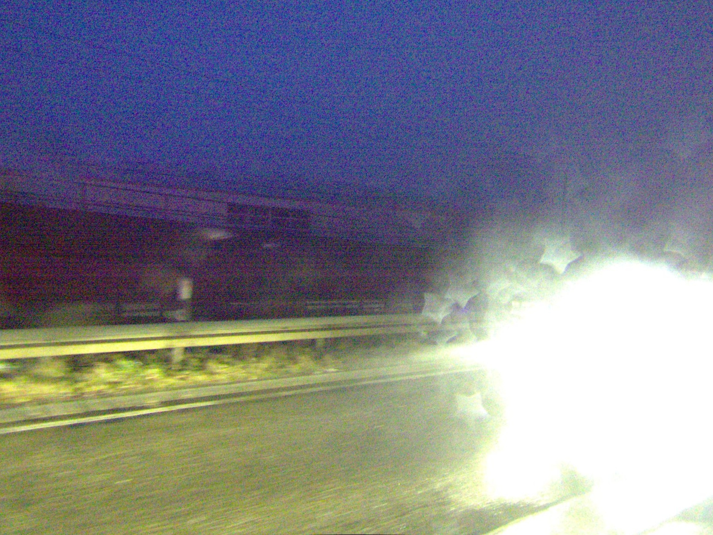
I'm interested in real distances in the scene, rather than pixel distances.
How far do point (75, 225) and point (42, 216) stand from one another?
866 mm

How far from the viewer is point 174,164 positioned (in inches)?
868

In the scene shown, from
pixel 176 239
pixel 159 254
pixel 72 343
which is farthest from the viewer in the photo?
pixel 159 254

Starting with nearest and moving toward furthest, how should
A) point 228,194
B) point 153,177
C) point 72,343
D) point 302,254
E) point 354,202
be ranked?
point 72,343, point 302,254, point 153,177, point 228,194, point 354,202

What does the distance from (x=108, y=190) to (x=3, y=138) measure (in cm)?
428

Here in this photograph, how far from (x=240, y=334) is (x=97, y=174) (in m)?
19.1

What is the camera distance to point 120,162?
21.0 m

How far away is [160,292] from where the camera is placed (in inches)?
872

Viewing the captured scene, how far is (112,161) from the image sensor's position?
20888 mm

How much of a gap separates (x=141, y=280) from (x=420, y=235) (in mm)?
16735

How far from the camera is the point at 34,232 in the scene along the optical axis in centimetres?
1407

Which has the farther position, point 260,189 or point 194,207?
point 260,189

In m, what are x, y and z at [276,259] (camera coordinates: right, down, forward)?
(-3.45, -0.34, 19.17)

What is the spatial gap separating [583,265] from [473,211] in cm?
810

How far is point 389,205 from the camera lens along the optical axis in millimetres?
27926

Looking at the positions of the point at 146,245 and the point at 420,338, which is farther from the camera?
the point at 146,245

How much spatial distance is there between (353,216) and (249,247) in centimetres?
1101

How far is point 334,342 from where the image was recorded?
7109 millimetres

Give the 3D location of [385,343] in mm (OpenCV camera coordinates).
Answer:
(487, 1207, 7298)

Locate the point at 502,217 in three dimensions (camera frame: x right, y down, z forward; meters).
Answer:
(10.81, -3.56, 32.27)

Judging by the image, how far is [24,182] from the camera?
1957 centimetres

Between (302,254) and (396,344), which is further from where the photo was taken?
(302,254)

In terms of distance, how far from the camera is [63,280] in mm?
20346
